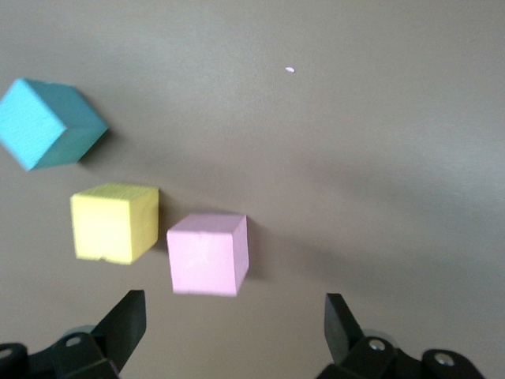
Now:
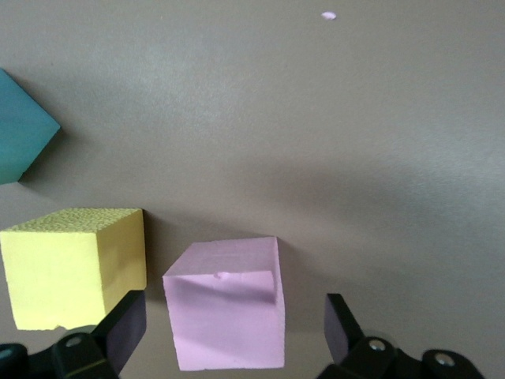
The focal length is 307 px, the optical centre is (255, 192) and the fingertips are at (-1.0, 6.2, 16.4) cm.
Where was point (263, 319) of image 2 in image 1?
[225, 264]
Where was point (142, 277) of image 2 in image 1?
[155, 233]
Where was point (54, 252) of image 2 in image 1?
[103, 210]
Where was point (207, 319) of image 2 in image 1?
[191, 260]
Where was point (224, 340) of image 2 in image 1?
[201, 275]
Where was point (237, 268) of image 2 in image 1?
[212, 230]
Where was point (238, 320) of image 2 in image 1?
[210, 263]
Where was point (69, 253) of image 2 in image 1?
[113, 212]
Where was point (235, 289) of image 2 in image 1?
[209, 244]
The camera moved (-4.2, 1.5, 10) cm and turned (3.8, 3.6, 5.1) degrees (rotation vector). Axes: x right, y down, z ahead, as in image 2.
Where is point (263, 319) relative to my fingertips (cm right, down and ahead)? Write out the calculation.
Same point in image 1: (225, 264)
Lens distortion: small
Corrected for the turn = (225, 264) rotated by (-3.8, -3.6, -5.1) degrees = (212, 290)
Disparity in x = 212 - 263 = -51 px
Pixels from centre = 212 - 255 = -43 px
Depth = (focal length * move right - pixels from centre * move ahead) / disparity = (307 * (-4.2) - (-43) * 10) / (-51) = (-1289.4 - (-430)) / (-51) = -859.4 / (-51) = 16.9 cm
Right of the camera = (x - centre x) * depth / focal length = (263 - 255) * 16.9 / 307 = 0.4 cm
Down from the camera = (y - centre y) * depth / focal length = (319 - 192) * 16.9 / 307 = 7.0 cm
From the fingertips = (right, down, depth) - fingertips = (0.4, 7.0, 16.9) - (-1.0, 6.2, 16.4) = (1.4, 0.8, 0.5) cm
Would closing now pinch that exact spot? yes
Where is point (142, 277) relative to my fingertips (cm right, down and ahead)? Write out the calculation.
Same point in image 1: (155, 233)
Lens distortion: small
Corrected for the turn = (155, 233) rotated by (-3.8, -3.6, -5.1) degrees = (137, 265)
Disparity in y = 265 - 277 = -12 px
Pixels from centre = 265 - 192 = 73 px
Depth = (focal length * move down - pixels from centre * move ahead) / disparity = (307 * 1.5 - 73 * 10) / (-12) = (460.5 - 730) / (-12) = -269.5 / (-12) = 22.5 cm
Right of the camera = (x - centre x) * depth / focal length = (142 - 255) * 22.5 / 307 = -8.3 cm
Down from the camera = (y - centre y) * depth / focal length = (277 - 192) * 22.5 / 307 = 6.2 cm
From the fingertips = (right, down, depth) - fingertips = (-8.3, 6.2, 22.5) - (-1.0, 6.2, 16.4) = (-7.3, 0.0, 6.1) cm
Would closing now pinch that exact spot? no
